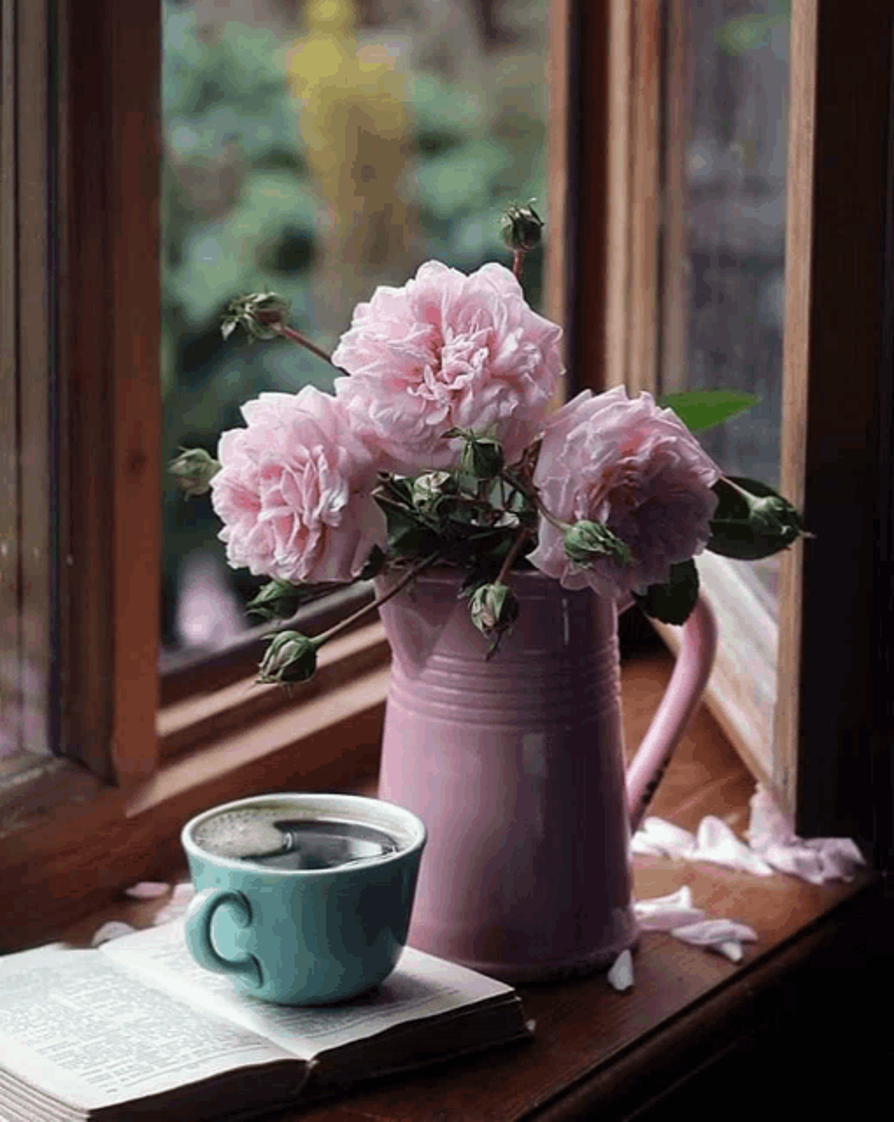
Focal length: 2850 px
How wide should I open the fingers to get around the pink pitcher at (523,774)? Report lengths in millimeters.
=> about 127 millimeters
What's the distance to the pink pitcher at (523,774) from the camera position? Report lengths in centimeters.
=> about 126.1 centimeters
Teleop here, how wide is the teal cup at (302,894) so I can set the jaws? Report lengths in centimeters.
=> about 9.6 centimeters
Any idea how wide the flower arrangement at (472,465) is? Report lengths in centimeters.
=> about 25.7 centimeters
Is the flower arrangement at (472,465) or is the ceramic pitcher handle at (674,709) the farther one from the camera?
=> the ceramic pitcher handle
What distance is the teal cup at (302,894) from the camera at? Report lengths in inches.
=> about 46.0 inches
